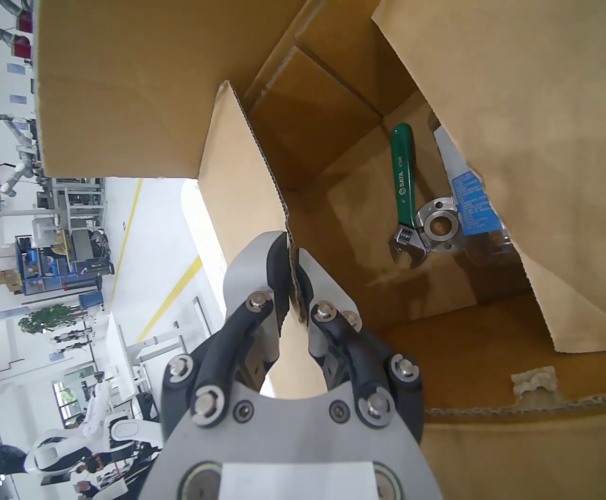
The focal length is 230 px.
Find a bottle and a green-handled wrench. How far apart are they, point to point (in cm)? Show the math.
Bottle: at (489, 244), depth: about 20.5 cm
Green-handled wrench: at (407, 240), depth: about 25.2 cm
Gap across the image: about 5.7 cm
Depth gap = 25.2 - 20.5 = 4.7 cm
Total distance = sqrt(gap across the image^2 + depth gap^2) = sqrt(5.7^2 + 4.7^2) = 7.4 cm
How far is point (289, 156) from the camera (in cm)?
24.7
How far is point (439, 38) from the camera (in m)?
0.113
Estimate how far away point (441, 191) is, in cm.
22.5
